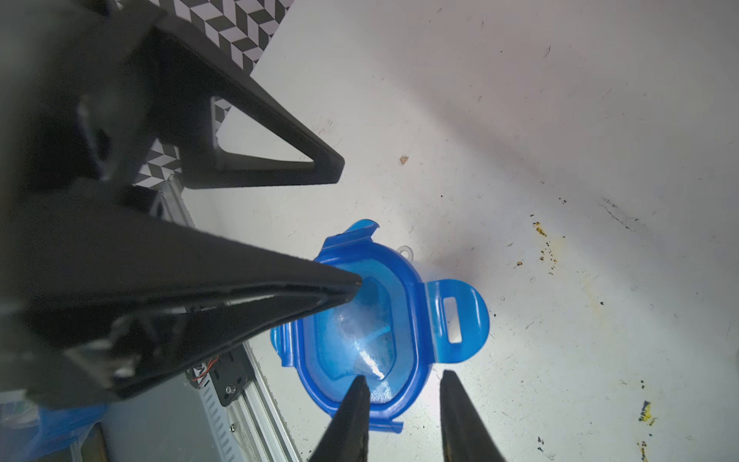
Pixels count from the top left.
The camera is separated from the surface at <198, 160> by 122 mm.
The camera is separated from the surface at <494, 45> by 265 mm.
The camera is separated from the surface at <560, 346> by 212 mm.
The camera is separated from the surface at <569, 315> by 212 mm.
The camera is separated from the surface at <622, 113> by 214 mm.
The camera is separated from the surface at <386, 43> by 322 mm.
